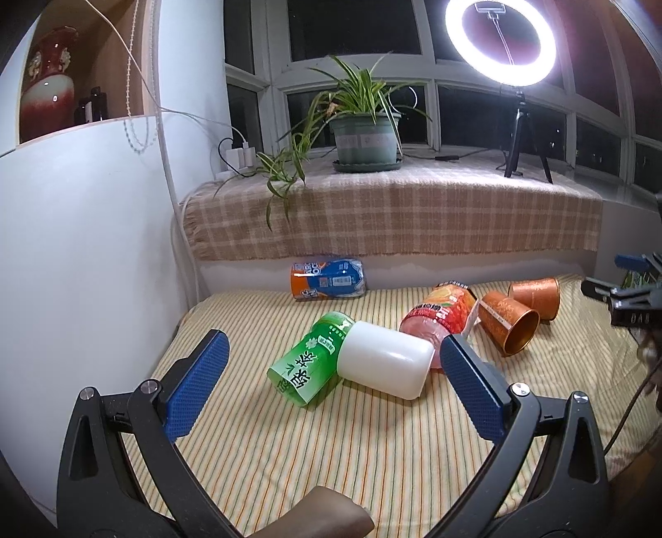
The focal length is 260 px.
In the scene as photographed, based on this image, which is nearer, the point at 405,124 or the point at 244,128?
the point at 244,128

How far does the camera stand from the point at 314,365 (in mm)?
258

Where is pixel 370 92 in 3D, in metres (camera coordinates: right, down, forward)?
(0.073, -0.319, 0.399)

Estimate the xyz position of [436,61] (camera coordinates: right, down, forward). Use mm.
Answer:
(459, -883, 789)

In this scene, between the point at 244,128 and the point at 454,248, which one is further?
the point at 244,128

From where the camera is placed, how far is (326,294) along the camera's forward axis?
43.3 centimetres

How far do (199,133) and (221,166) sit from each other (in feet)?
0.417

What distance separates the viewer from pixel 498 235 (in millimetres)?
395

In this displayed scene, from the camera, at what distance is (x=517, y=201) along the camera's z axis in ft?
1.179

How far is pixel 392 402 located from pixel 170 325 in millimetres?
426

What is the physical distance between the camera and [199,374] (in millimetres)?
77

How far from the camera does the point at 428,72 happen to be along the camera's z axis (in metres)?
0.823

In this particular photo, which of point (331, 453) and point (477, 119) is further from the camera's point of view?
point (477, 119)

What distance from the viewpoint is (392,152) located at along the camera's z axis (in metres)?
0.473

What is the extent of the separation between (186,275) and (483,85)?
1347 millimetres

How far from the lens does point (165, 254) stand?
42.1cm

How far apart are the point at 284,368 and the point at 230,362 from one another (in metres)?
0.127

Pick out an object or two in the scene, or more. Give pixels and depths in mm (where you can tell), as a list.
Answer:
- white cabinet wall [83,248]
- blue-and-orange bottle [329,279]: 420 mm
- red juice bottle [445,317]: 259 mm
- green bottle [308,364]: 256 mm
- white cup [383,364]: 242 mm
